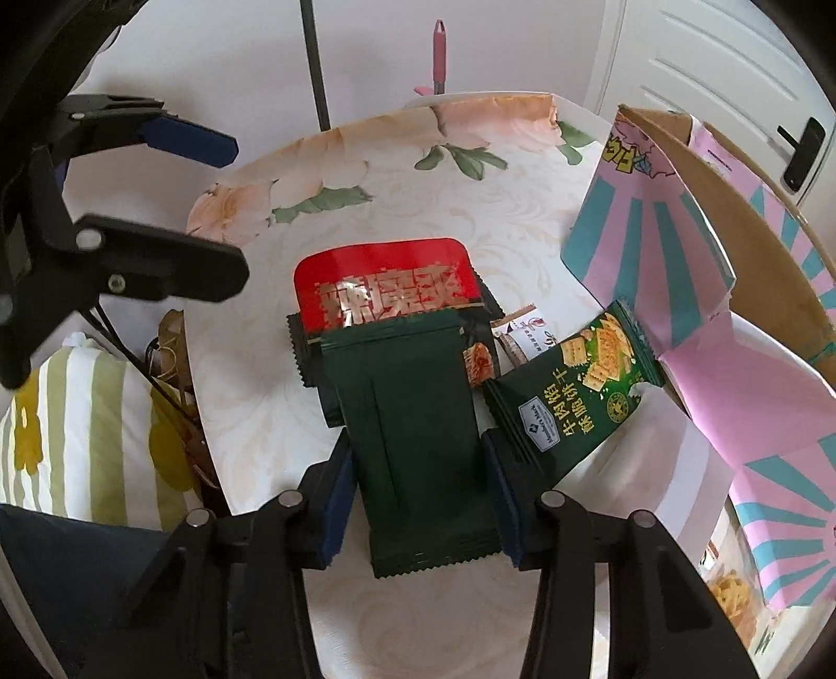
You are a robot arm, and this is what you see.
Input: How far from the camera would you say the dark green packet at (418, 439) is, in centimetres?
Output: 10.8cm
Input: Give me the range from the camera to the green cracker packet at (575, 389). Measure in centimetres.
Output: 12.0cm
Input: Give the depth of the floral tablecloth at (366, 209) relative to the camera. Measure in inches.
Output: 7.5in
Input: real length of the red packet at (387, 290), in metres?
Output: 0.074m
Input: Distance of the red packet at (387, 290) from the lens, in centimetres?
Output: 12.1cm
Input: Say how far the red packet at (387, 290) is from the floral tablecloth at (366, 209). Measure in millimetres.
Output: 101mm
